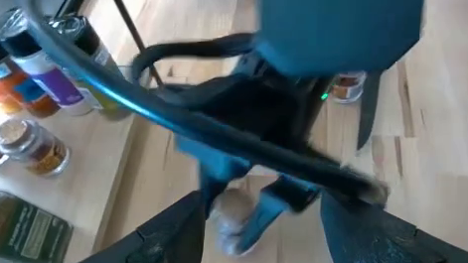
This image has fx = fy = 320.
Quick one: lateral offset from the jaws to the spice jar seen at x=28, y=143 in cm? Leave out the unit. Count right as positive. -19.1
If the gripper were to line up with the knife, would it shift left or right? right
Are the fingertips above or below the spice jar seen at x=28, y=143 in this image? below
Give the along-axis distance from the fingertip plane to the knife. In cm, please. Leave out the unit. 26.3
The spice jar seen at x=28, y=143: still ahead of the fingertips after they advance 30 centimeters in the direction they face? no
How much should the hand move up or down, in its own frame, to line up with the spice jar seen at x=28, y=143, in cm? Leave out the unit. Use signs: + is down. 3.8
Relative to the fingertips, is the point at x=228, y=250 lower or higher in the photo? lower
